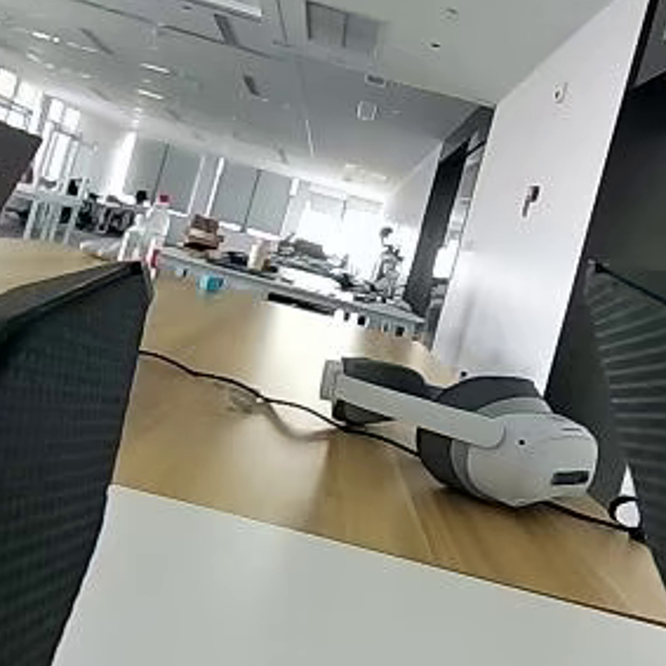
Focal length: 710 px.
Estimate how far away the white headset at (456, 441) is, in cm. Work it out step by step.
Actual size: about 9.7 cm
Endpoints: (451, 488), (464, 378)
Size in pixels = sqrt((464 - 451)^2 + (488 - 378)^2) = 111 px
Distance = focal length * actual size / size in pixels = 710 * 9.7 / 111 = 62.0 cm
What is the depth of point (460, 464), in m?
0.617
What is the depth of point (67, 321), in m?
0.079
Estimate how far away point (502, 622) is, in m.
0.407
